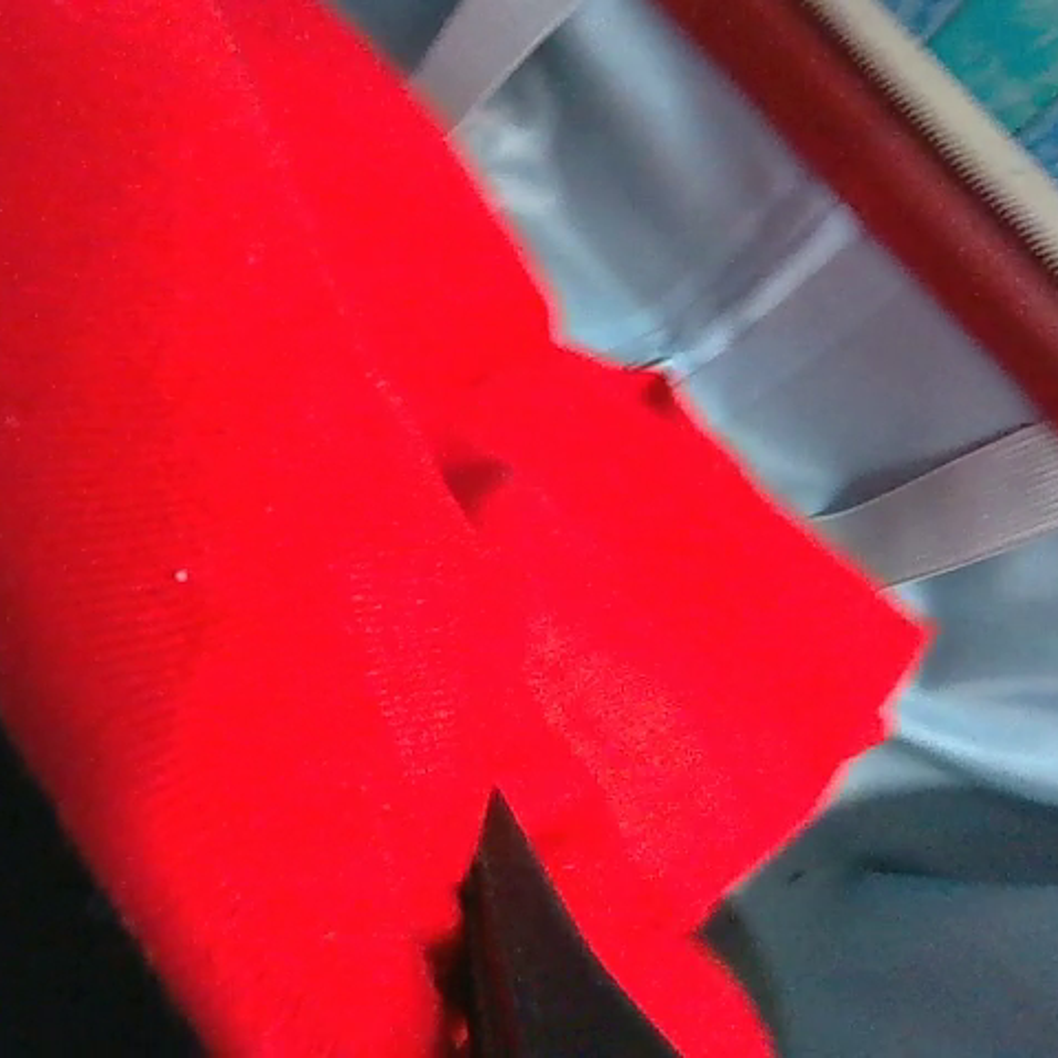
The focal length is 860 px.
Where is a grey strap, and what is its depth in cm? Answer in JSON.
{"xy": [970, 503], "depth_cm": 17.8}
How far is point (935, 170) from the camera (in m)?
0.16
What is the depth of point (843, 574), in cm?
18.8
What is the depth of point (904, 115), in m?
0.16
